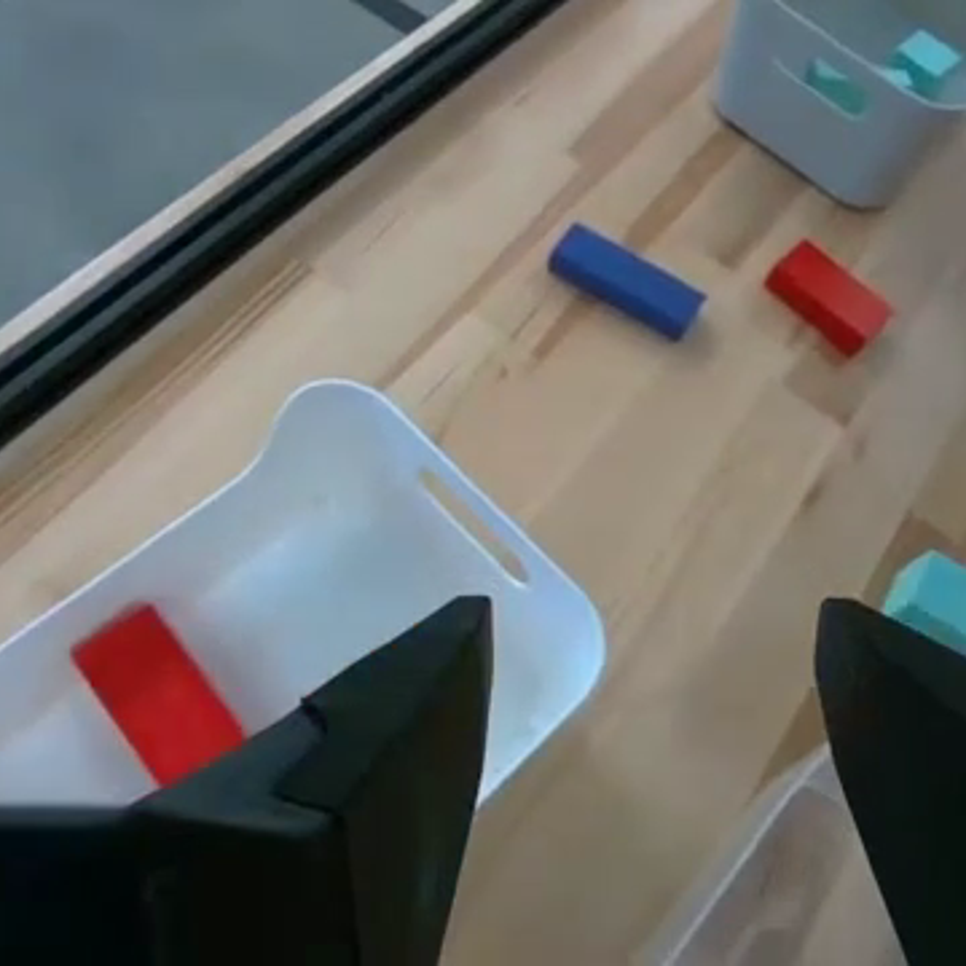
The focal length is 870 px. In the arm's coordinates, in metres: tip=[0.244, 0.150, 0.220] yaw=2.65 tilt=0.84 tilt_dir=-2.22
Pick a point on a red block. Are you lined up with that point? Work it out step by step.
Red block: at (146, 680)
Going straight down, the gripper lands at: (510, 839)
Error right in the image ≈ -0.127 m
Error up in the image ≈ 0.044 m
Image right, in the arm's axes = (cos(yaw), sin(yaw)) = (cos(2.65), sin(2.65)) = (-0.882, 0.472)
Image up, in the arm's axes = (-sin(yaw), cos(yaw)) = (-0.472, -0.882)
Move = error right × image right + error up × image up = -0.127 × (-0.882, 0.472) + 0.044 × (-0.472, -0.882) = (0.091, -0.099) m
Target = tip + move = (0.244, 0.150) + (0.091, -0.099) = (0.335, 0.051) m
Length of the move = √(0.091² + (-0.099)²) = 0.134 m
Lined up (within 0.02 m)? 0.134 ≥ 0.02, so no
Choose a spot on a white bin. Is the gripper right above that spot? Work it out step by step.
White bin: at (857, 148)
Going straight down, the gripper lands at: (510, 839)
Error right in the image ≈ 0.166 m
Error up in the image ≈ 0.338 m
Image right, in the arm's axes = (cos(yaw), sin(yaw)) = (cos(2.65), sin(2.65)) = (-0.882, 0.472)
Image up, in the arm's axes = (-sin(yaw), cos(yaw)) = (-0.472, -0.882)
Move = error right × image right + error up × image up = 0.166 × (-0.882, 0.472) + 0.338 × (-0.472, -0.882) = (-0.306, -0.220) m
Target = tip + move = (0.244, 0.150) + (-0.306, -0.220) = (-0.062, -0.070) m
Length of the move = √((-0.306)² + (-0.220)²) = 0.377 m
Lined up (within 0.02 m)? 0.377 ≥ 0.02, so no
